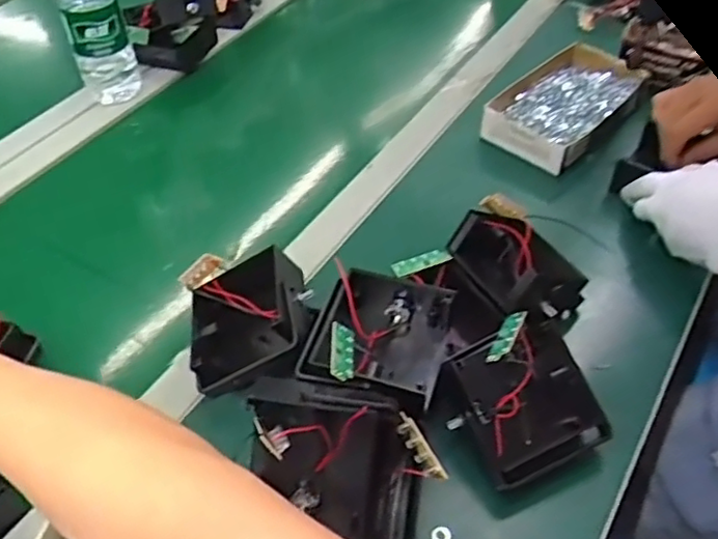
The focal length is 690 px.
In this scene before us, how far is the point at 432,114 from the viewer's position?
29.91 inches

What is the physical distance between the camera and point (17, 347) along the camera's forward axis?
1.817ft

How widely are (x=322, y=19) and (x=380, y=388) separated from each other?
0.784 metres

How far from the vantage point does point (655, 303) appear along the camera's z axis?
0.588m

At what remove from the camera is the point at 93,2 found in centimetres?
74.6

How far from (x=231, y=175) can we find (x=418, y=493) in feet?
1.516

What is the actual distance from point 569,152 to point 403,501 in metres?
0.392

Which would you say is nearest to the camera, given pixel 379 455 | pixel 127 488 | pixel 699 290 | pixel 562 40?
pixel 127 488

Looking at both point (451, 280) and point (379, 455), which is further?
point (451, 280)

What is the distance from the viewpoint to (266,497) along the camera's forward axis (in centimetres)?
31.7

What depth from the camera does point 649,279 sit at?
59.5 cm

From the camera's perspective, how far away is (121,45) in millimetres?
778

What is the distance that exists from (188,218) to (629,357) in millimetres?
463

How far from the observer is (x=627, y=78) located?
0.734 metres

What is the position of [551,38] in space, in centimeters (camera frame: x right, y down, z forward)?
(23.1, -27.7, 83.2)

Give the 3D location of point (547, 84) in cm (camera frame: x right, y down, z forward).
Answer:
(20.5, -20.2, 75.6)

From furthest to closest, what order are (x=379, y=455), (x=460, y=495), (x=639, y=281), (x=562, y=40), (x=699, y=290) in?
(x=562, y=40) → (x=639, y=281) → (x=699, y=290) → (x=460, y=495) → (x=379, y=455)

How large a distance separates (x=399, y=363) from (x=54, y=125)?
0.525 meters

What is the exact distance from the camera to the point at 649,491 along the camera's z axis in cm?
69.4

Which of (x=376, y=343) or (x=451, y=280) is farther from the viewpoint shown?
(x=451, y=280)

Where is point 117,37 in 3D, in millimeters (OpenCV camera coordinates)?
(-267, -257, 769)

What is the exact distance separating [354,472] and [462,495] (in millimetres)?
92

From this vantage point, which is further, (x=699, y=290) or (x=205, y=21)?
(x=205, y=21)
